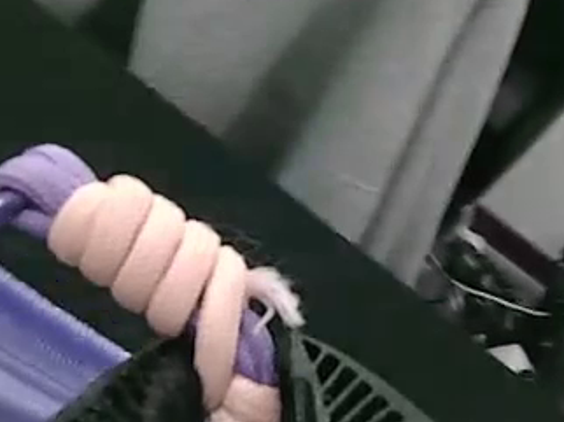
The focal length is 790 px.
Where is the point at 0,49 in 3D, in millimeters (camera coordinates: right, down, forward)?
(-182, -105, 523)

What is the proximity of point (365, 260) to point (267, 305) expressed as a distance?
41.6 cm

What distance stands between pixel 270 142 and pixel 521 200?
4.120ft

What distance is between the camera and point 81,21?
29.26 inches

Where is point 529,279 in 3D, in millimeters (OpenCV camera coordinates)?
(535, 148, 1703)

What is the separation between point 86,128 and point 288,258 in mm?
153

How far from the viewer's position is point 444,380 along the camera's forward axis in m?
0.503

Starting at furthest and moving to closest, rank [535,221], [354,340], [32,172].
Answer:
[535,221] > [354,340] > [32,172]

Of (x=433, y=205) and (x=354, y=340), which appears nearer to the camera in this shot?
(x=354, y=340)

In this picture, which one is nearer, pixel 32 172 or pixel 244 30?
pixel 32 172

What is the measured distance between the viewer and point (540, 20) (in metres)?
1.714

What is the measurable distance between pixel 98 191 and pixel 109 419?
3.6 centimetres

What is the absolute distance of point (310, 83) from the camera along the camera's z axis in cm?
76.3

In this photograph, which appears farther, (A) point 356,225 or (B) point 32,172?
(A) point 356,225

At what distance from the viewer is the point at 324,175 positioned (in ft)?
2.528

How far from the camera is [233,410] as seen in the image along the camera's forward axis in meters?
0.125

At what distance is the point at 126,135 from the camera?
0.522 meters

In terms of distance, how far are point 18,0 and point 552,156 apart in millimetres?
1509

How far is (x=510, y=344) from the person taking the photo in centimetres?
150.0

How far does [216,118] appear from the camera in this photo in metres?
0.786

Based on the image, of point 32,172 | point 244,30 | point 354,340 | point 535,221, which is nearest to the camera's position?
point 32,172

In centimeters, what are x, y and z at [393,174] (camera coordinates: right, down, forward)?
(10.9, -3.6, 77.2)

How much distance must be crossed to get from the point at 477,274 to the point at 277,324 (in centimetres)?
161.7
